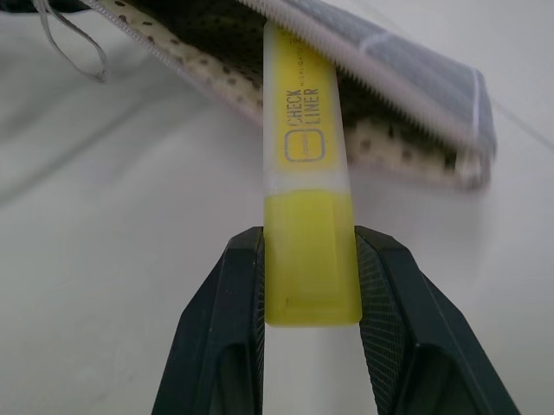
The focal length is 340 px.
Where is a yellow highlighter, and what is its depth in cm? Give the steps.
Location: (308, 215)
Edge pixels: (264, 174), (347, 173)
Size in the image = √((347 − 264)² + (174 − 173)²) = 83 px
Physical size ≈ 2.4 cm
Depth = focal length × physical size / size in the image = 340 × 2.4 / 83 = 9.8 cm
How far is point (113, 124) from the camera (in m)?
0.192
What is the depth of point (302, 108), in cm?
10.5
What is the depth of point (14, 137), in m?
0.184
